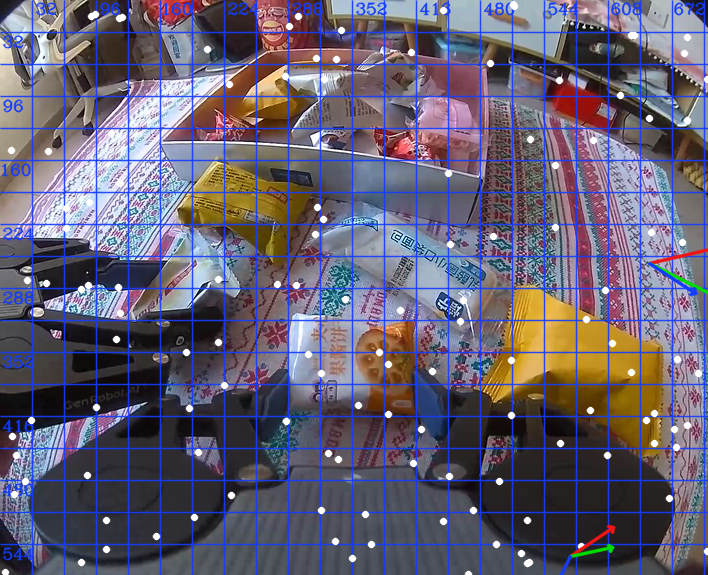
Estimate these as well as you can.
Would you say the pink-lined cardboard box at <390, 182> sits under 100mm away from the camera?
Nope.

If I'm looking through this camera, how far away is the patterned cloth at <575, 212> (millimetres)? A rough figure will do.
219mm.

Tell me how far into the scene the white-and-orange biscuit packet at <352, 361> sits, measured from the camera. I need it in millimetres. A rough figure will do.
140mm.

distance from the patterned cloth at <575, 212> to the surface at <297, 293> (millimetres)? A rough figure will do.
229mm.

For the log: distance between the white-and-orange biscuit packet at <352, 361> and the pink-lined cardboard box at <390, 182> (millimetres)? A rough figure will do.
119mm.

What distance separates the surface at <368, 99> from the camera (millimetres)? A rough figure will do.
296mm.

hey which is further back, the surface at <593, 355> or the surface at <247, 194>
The surface at <247, 194>.

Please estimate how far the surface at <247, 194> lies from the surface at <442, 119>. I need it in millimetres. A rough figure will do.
132mm.

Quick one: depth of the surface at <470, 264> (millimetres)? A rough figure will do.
173mm.

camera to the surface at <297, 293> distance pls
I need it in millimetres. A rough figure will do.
196mm.

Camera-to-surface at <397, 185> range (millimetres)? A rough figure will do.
199mm.

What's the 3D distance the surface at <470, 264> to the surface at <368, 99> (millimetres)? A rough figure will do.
232mm.

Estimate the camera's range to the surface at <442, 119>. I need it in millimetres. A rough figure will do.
182mm.

